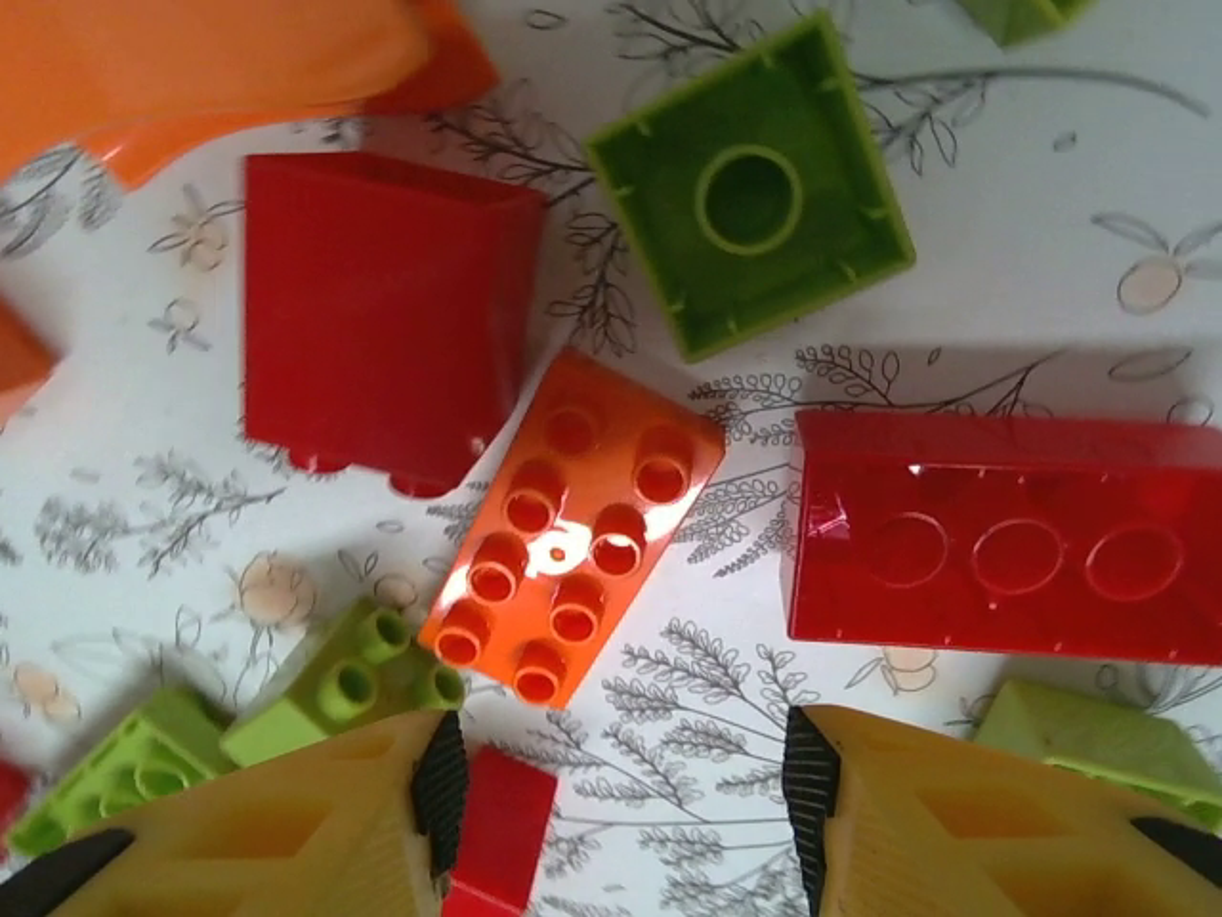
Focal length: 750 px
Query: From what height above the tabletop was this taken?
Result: 0.121 meters
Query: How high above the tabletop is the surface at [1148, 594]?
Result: 0.023 meters
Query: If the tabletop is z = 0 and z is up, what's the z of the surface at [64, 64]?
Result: 0.031 meters
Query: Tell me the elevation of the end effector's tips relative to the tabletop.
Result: 0.049 meters
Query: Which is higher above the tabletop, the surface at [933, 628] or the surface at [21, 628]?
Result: the surface at [933, 628]
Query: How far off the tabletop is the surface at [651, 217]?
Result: 0.015 meters
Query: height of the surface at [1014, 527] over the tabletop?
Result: 0.021 meters
